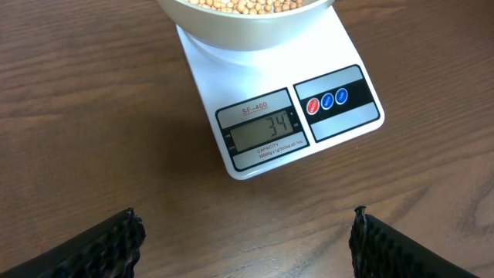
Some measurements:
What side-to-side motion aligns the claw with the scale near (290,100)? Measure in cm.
3.7 centimeters right
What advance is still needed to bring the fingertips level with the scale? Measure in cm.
14.3 centimeters
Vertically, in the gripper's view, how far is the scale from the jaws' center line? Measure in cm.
0.6 centimeters up
